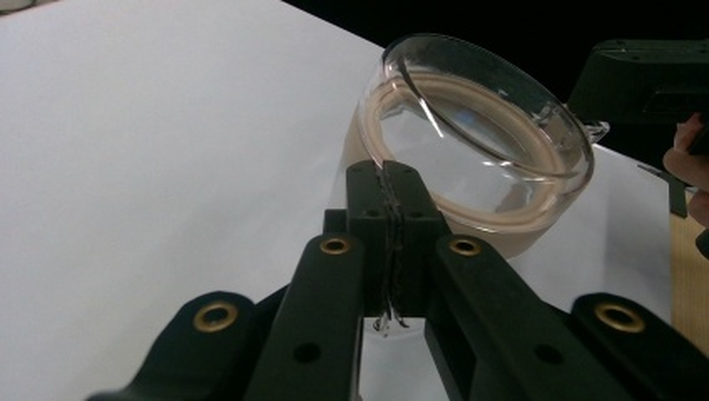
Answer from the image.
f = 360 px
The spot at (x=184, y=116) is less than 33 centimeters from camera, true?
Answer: yes
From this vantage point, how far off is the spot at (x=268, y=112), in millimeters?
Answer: 263
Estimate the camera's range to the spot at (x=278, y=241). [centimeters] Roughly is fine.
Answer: 20
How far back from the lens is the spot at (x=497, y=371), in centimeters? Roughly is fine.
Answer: 5
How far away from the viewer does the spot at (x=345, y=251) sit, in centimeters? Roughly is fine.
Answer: 8
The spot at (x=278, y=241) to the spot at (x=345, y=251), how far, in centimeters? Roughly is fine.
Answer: 13
